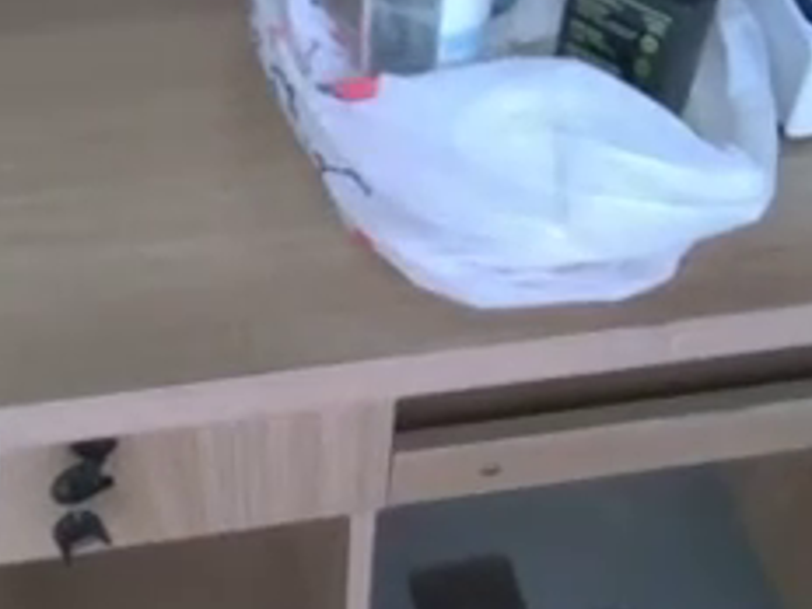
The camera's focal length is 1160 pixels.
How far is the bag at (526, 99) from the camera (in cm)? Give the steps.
Actual span ~ 23.0 cm
Edge pixels: (253, 22), (775, 170)
Span in the image = sqrt((775 - 253)**2 + (170 - 22)**2) = 543 px
Distance = focal length * actual span / span in the image = 1160 * 23.0 / 543 = 49.1 cm
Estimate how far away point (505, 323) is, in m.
0.494
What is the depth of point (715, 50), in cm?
54.6
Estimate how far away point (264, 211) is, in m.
0.533
